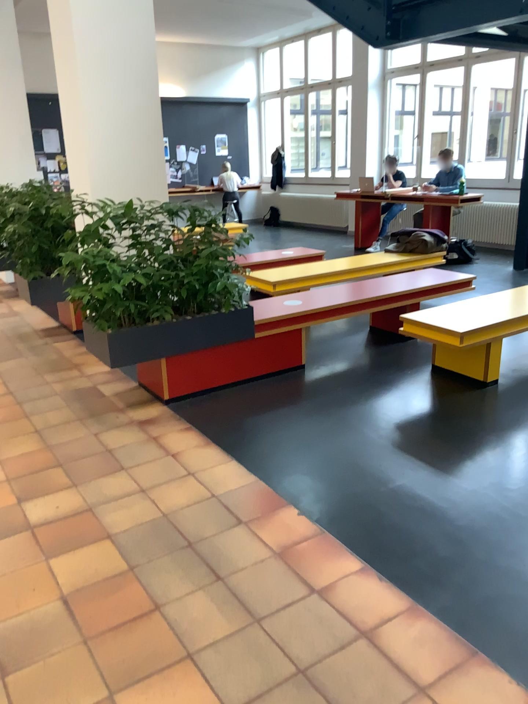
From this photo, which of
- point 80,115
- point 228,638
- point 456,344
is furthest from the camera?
point 80,115

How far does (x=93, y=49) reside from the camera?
12.8ft

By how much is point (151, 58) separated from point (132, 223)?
54.7 inches

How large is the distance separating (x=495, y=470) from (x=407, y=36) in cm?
253

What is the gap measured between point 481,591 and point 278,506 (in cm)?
89

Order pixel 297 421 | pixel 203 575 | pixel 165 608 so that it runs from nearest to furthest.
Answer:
pixel 165 608 → pixel 203 575 → pixel 297 421

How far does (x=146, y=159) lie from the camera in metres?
4.27

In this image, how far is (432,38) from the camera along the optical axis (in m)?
3.43

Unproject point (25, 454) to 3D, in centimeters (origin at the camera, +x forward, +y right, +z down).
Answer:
(311, -127, 58)

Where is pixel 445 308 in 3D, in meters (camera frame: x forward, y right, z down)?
(4.06, 1.27, -0.25)

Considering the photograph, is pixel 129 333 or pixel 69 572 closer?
pixel 69 572

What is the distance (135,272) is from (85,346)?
151 centimetres

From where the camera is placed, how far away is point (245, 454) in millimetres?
3043

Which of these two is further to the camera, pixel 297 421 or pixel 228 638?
pixel 297 421

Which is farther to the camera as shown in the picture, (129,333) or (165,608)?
(129,333)

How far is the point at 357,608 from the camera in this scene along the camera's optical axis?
1.99m

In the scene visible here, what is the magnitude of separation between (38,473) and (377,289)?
2861mm

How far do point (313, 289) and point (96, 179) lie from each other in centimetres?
179

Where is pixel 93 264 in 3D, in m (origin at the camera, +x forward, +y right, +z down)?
(3.45, -1.00, -0.47)

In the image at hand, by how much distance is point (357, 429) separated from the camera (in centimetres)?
328

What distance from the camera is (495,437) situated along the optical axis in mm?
3156

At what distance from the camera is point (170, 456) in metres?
3.03

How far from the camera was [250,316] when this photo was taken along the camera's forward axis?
13.2ft
